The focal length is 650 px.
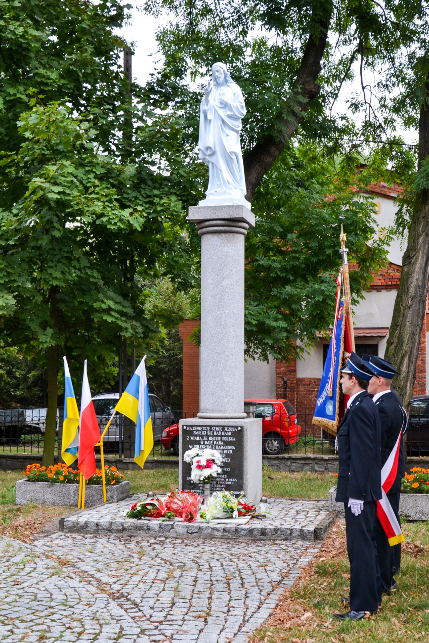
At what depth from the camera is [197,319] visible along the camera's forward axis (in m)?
19.0

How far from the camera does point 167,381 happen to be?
1334 inches

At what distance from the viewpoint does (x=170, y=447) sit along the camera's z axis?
15.1m

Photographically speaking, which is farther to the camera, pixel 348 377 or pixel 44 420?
pixel 44 420

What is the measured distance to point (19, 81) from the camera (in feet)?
40.3

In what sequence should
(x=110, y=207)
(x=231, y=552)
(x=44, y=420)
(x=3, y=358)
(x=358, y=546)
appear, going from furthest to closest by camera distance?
(x=3, y=358), (x=44, y=420), (x=110, y=207), (x=231, y=552), (x=358, y=546)

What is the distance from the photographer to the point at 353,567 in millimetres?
5074

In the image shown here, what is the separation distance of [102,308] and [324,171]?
31.3 feet

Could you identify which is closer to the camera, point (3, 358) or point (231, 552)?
point (231, 552)

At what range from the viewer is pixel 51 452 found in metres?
12.8

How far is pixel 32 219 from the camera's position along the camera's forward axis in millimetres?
10805

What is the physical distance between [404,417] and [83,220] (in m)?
7.58

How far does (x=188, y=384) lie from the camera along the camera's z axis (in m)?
22.8

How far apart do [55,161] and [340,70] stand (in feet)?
26.9

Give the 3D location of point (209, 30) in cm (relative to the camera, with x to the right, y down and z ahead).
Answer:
(-11, -685, 1538)

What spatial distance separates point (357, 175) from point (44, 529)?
13.9 meters

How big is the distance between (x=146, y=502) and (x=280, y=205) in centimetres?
1059

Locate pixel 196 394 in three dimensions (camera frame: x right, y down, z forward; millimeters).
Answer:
(-624, 2525, 22531)

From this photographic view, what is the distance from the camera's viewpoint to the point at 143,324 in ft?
42.2

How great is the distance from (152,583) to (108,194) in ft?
23.3

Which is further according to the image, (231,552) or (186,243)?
(186,243)

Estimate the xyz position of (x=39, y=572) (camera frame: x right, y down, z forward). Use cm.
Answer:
(-168, 241, 627)

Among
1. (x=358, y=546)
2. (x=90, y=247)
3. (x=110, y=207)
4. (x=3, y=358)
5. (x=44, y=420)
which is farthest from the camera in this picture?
(x=3, y=358)
